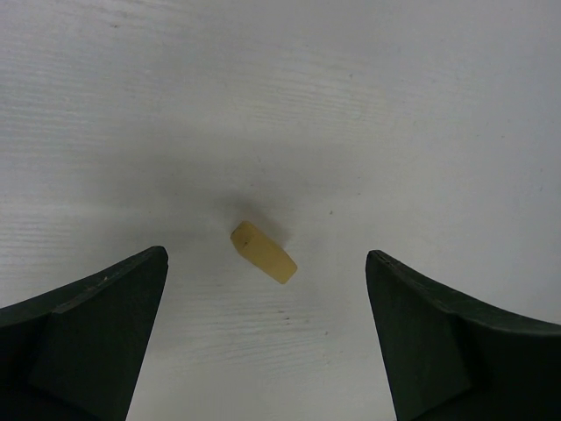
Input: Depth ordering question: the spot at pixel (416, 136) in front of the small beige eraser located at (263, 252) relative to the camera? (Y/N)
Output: N.
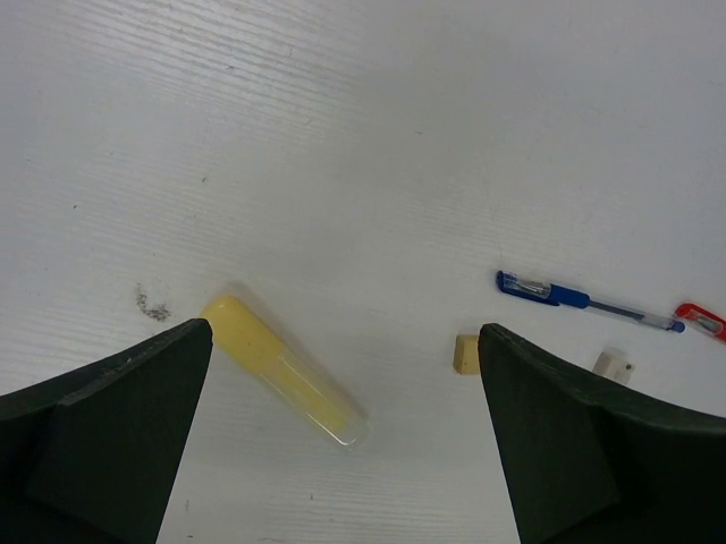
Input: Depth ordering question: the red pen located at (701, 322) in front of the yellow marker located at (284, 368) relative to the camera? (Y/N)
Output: N.
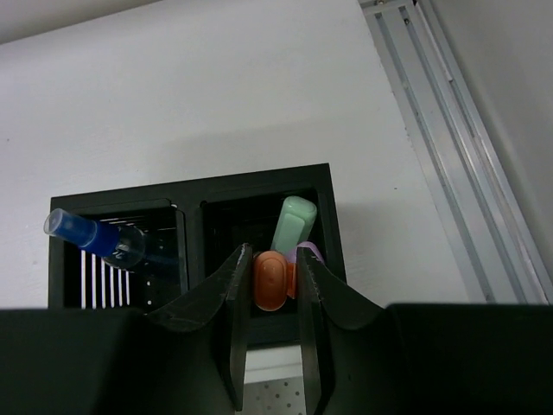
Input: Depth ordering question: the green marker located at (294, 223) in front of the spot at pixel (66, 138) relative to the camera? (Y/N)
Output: Y.
